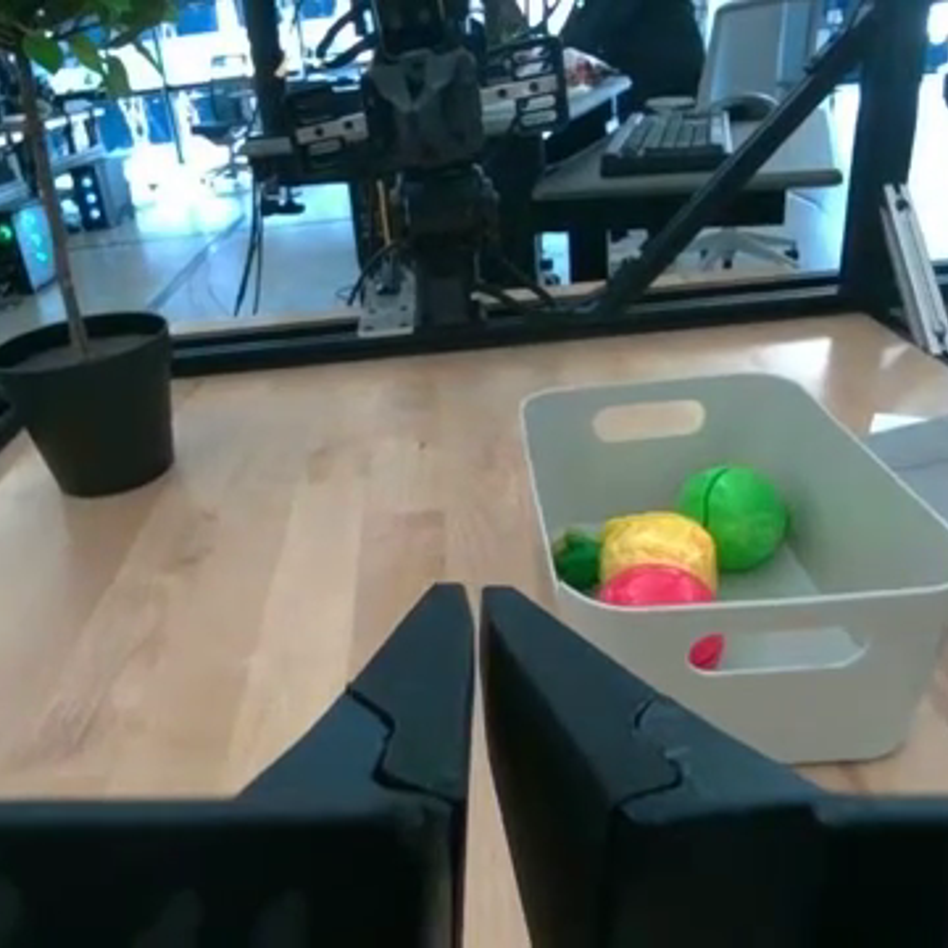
If the black plant pot at [93, 404] and the green ball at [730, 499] were each laid flat in a case, which would need the shorter case, the black plant pot at [93, 404] or the green ball?
Answer:
the green ball
If a label said the black plant pot at [93, 404] is longer than the green ball, would the label be inaccurate?
Answer:
no
